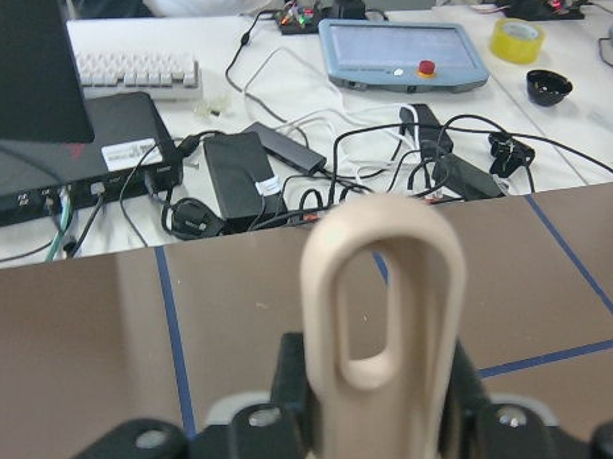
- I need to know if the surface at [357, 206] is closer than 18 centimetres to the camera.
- yep
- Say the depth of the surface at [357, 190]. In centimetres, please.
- It's roughly 90.6 centimetres from the lens.
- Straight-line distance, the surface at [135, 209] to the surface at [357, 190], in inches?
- Close to 12.6 inches.
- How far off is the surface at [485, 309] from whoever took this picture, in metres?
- Its depth is about 0.719 metres.
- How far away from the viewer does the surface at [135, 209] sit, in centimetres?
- Close to 85.1 centimetres.
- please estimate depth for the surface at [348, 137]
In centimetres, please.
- I'd estimate 101.9 centimetres.
